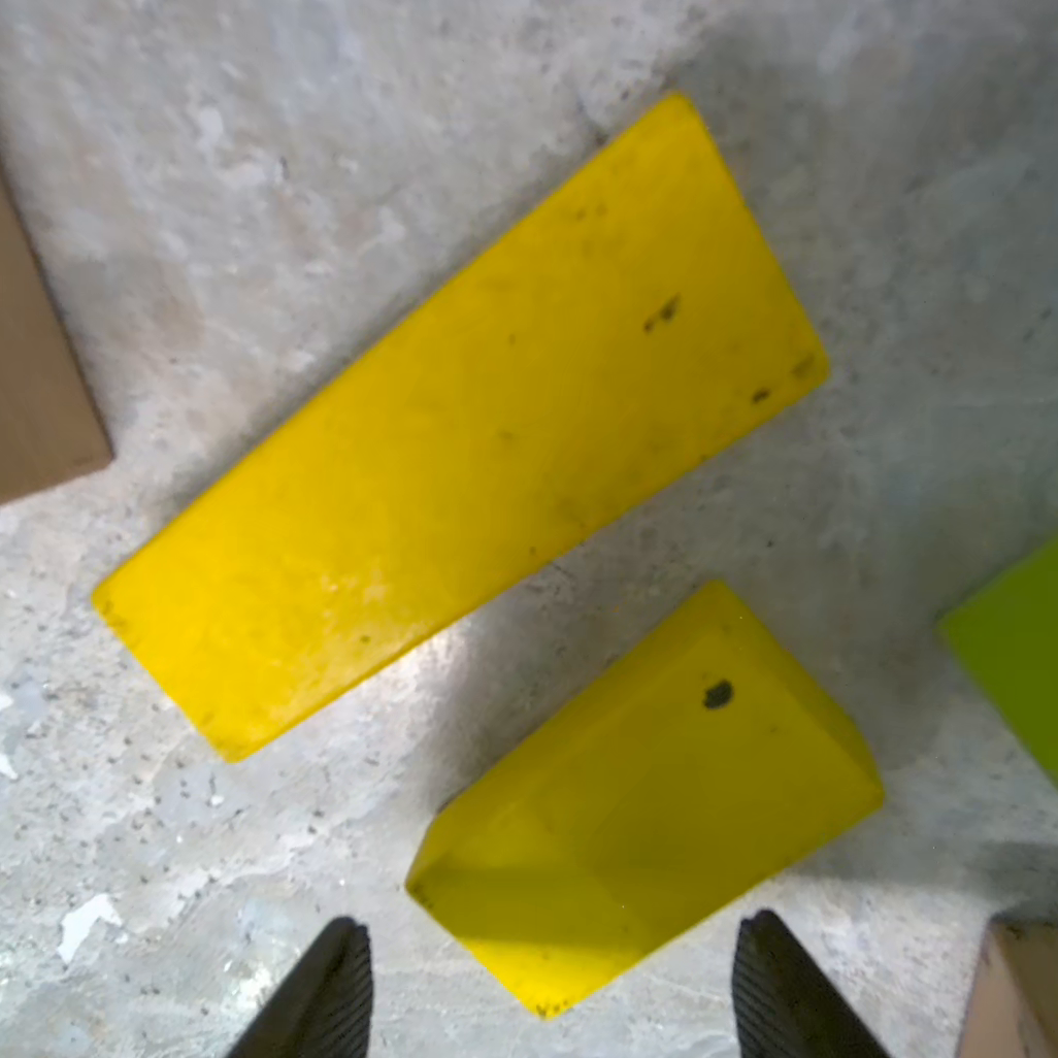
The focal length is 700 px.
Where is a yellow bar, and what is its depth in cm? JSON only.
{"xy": [619, 337], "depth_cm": 7.2}
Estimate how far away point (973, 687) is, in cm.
9.5
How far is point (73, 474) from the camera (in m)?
0.092
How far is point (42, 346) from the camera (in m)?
0.088
